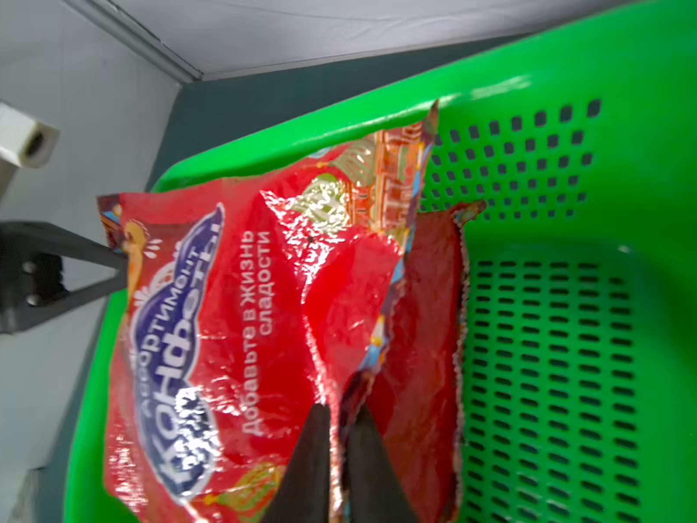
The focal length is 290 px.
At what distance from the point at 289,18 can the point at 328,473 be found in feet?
1.223

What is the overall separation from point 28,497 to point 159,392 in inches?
25.79

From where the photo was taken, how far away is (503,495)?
6.29 inches

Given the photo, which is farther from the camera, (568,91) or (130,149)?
(130,149)

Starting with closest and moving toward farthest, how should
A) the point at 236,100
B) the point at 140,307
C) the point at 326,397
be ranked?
the point at 326,397 < the point at 140,307 < the point at 236,100

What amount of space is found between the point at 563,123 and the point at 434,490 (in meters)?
0.148

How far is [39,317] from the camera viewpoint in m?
0.174

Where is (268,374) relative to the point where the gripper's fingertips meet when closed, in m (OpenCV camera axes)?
(-0.032, -0.004, 0.029)

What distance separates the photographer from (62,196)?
0.407 m

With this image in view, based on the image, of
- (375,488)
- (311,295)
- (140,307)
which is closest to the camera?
(375,488)

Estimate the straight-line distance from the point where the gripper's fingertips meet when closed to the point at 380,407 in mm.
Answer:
27

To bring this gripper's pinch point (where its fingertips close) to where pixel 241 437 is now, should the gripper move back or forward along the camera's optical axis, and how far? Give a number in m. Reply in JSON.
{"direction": "forward", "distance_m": 0.026}

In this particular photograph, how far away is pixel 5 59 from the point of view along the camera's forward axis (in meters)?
0.332

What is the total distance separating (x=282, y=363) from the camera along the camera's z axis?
4.92 inches

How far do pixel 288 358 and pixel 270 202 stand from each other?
6.6 cm

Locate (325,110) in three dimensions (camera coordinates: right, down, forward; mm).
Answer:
(-13, -76, 157)

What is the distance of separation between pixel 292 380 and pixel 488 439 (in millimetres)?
118

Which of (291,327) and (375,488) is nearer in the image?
(375,488)

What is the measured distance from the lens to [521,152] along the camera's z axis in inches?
5.45

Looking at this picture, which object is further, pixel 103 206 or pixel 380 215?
pixel 103 206

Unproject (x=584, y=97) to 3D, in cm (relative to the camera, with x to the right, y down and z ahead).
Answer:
(8.4, -5.5, 11.2)

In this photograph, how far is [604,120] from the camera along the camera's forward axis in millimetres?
116

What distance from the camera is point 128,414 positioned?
0.496 ft

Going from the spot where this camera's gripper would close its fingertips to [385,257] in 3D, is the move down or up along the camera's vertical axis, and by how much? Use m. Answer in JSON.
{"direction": "up", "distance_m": 0.051}

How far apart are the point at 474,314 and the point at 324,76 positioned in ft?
0.900

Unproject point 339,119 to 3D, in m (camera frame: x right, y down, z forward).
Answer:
(-0.006, -0.069, 0.153)

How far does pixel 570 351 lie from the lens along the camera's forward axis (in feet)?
0.529
